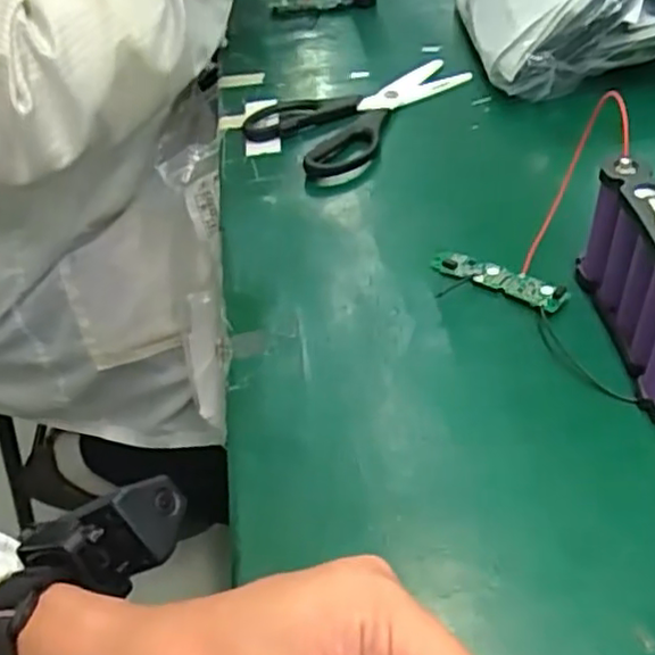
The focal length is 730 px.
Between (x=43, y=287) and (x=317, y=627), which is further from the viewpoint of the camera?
(x=43, y=287)

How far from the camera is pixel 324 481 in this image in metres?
0.346

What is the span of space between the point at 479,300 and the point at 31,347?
541 millimetres

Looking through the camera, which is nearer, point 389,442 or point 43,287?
point 389,442

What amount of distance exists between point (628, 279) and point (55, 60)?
0.396m

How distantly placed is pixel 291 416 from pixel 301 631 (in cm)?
16.5

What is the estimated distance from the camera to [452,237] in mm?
498

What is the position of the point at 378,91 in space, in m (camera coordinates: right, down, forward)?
(0.042, -0.192, 0.597)

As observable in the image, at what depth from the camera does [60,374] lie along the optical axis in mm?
810

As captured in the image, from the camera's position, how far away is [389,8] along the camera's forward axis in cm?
76.8

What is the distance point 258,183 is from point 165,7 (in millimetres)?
154

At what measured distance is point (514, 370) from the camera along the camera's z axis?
0.380 meters

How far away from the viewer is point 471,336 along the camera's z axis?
0.401 m

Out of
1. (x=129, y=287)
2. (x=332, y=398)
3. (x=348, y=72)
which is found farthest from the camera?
(x=129, y=287)

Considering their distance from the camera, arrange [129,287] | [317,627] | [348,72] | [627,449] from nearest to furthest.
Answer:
[317,627] < [627,449] < [348,72] < [129,287]

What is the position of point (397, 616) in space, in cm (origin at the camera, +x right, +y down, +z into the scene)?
(2.0, 8.4, 21.0)

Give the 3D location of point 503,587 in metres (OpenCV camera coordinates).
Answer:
(0.073, 0.108, 0.299)

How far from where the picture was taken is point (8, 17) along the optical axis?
49.7 cm

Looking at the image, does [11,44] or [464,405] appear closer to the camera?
[464,405]

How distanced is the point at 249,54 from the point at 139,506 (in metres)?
0.532

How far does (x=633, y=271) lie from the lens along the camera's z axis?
0.359 metres

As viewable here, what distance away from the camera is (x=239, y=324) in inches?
16.48

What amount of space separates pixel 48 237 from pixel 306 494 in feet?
1.488
